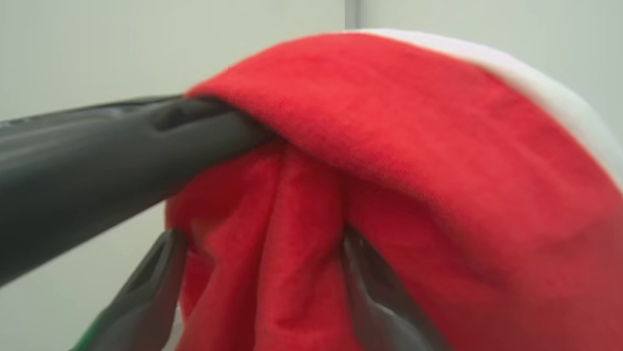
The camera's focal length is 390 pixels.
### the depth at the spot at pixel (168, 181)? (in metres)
0.074 m

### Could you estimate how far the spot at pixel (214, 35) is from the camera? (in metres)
0.643 m

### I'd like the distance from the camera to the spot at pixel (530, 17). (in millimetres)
586 mm

